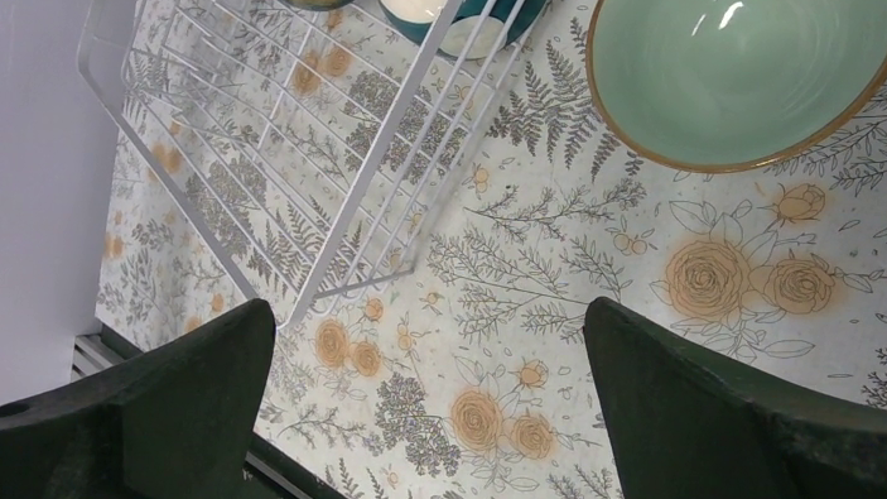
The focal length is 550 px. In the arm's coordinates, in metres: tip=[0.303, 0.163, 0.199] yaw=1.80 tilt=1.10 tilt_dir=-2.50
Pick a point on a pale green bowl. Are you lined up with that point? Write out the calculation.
Pale green bowl: pixel (751, 22)
Spot straight below the gripper: (648, 293)
Offset right in the picture ≈ 0.058 m
Offset up in the picture ≈ 0.133 m
Picture right, in the arm's axes = (cos(yaw), sin(yaw)) = (cos(1.80), sin(1.80)) = (-0.227, 0.974)
Picture up, in the arm's axes = (-sin(yaw), cos(yaw)) = (-0.974, -0.227)
Move = offset right * picture right + offset up * picture up = 0.058 * (-0.227, 0.974) + 0.133 * (-0.974, -0.227) = (-0.143, 0.026) m
Target = tip + move = (0.303, 0.163) + (-0.143, 0.026) = (0.160, 0.189) m
Length of the move = sqrt((-0.143)^2 + 0.026^2) = 0.145 m
Lined up (within 0.02 m)? 0.145 >= 0.02, so no
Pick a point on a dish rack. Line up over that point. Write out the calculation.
Dish rack: pixel (302, 123)
Spot straight below the gripper: (648, 293)
Offset right in the picture ≈ -0.295 m
Offset up in the picture ≈ 0.149 m
Picture right, in the arm's axes = (cos(yaw), sin(yaw)) = (cos(1.80), sin(1.80)) = (-0.227, 0.974)
Picture up, in the arm's axes = (-sin(yaw), cos(yaw)) = (-0.974, -0.227)
Move = offset right * picture right + offset up * picture up = -0.295 * (-0.227, 0.974) + 0.149 * (-0.974, -0.227) = (-0.078, -0.321) m
Target = tip + move = (0.303, 0.163) + (-0.078, -0.321) = (0.225, -0.158) m
Length of the move = sqrt((-0.078)^2 + (-0.321)^2) = 0.330 m
Lined up before the move (within 0.02 m)? 0.330 >= 0.02, so no
